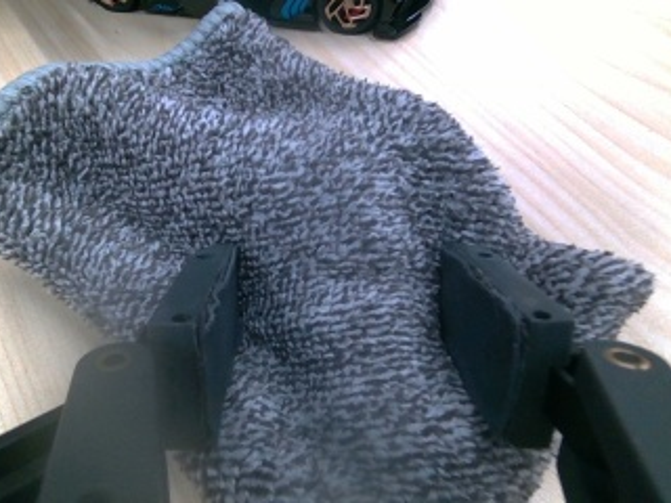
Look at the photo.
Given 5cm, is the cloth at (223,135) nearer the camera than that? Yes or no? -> no
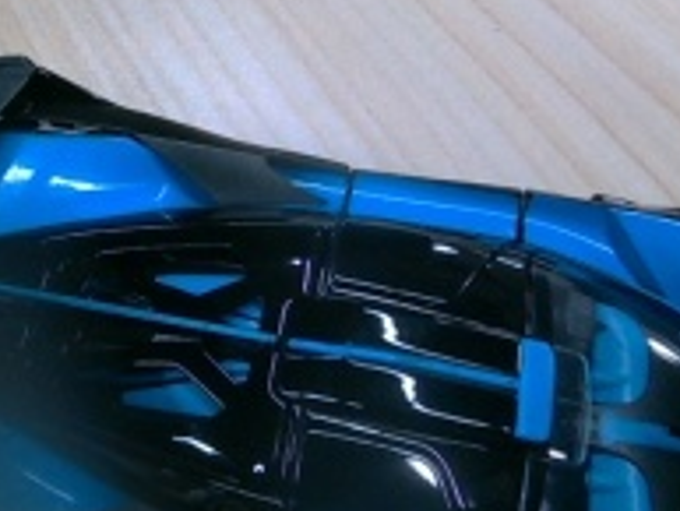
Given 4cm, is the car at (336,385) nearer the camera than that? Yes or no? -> no
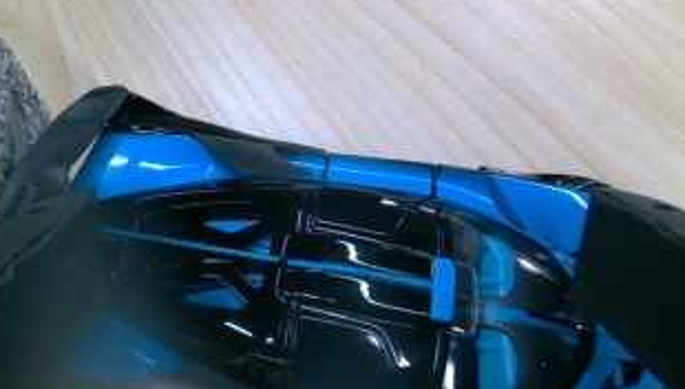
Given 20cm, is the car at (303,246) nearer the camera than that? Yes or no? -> yes
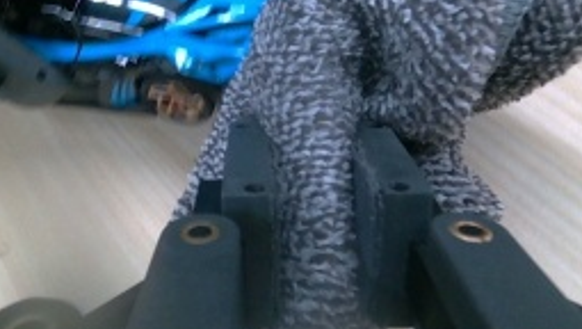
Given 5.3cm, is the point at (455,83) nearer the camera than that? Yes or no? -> no
